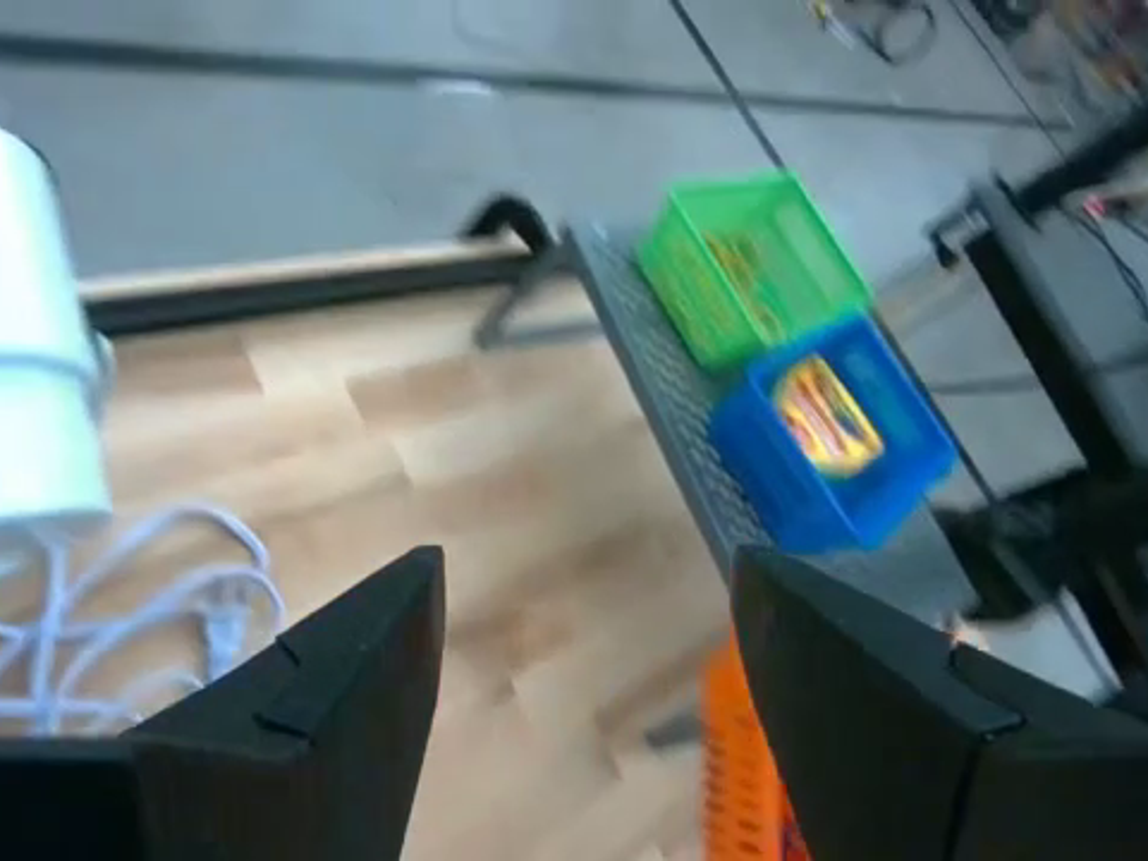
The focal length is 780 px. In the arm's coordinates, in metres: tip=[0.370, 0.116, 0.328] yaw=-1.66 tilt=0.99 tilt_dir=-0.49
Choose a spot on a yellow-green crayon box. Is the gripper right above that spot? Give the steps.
Yellow-green crayon box: pixel (828, 410)
Going straight down, the gripper lands at: (182, 794)
Error right in the picture ≈ 0.316 m
Error up in the picture ≈ 0.226 m
Picture right, in the arm's axes = (cos(yaw), sin(yaw)) = (cos(-1.66), sin(-1.66)) = (-0.089, -0.996)
Picture up, in the arm's axes = (-sin(yaw), cos(yaw)) = (0.996, -0.089)
Move = error right × picture right + error up × picture up = 0.316 × (-0.089, -0.996) + 0.226 × (0.996, -0.089) = (0.197, -0.335) m
Target = tip + move = (0.370, 0.116) + (0.197, -0.335) = (0.567, -0.219) m
Length of the move = √(0.197² + (-0.335)²) = 0.389 m
Lined up (within 0.02 m)? 0.389 ≥ 0.02, so no
